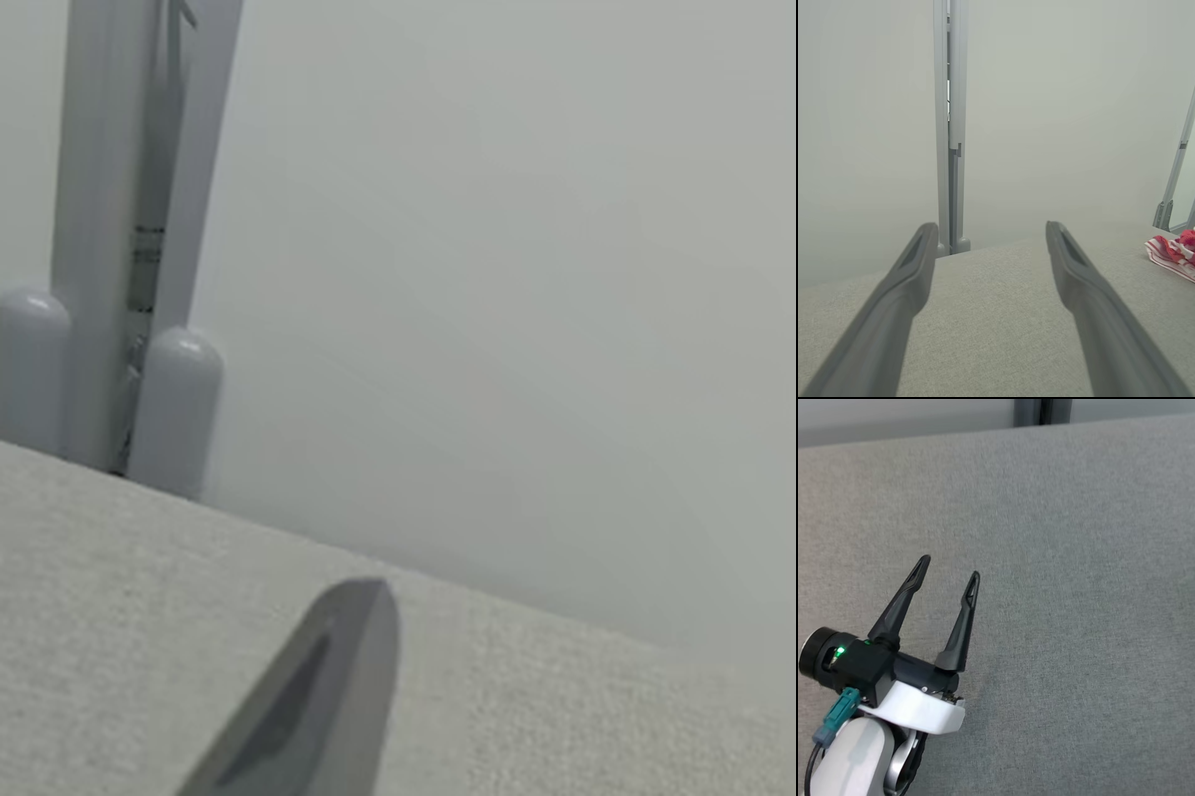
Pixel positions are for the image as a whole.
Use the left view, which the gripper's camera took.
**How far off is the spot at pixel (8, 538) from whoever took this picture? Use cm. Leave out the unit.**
40.3

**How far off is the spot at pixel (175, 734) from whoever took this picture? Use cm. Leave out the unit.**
35.2

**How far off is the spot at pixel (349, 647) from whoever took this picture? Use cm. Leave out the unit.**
9.5

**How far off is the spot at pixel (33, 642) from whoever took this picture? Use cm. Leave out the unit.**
37.0

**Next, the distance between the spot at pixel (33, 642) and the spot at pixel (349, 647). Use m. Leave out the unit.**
0.297

